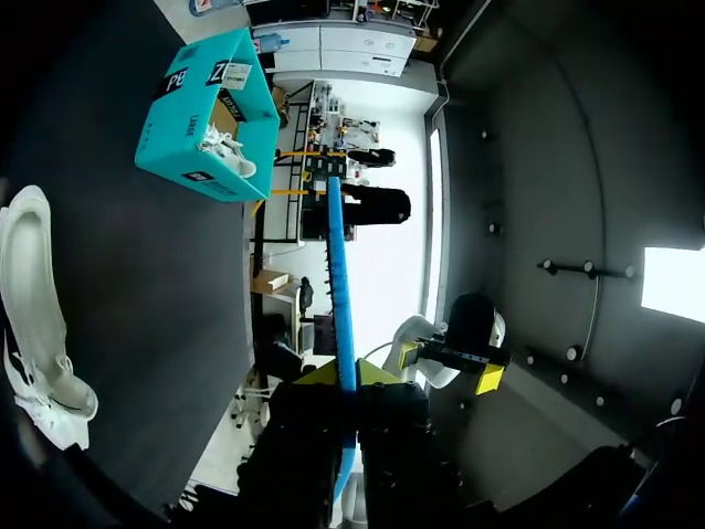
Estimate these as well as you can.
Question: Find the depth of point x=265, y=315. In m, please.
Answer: 3.128 metres

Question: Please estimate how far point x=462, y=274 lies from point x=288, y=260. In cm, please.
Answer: 248.5 centimetres

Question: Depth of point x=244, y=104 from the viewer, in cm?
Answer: 50.1 centimetres

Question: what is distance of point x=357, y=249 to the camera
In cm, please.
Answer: 324.1 centimetres

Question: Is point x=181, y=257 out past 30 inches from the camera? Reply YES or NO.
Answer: NO

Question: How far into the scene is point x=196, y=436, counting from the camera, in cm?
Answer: 36.9 centimetres

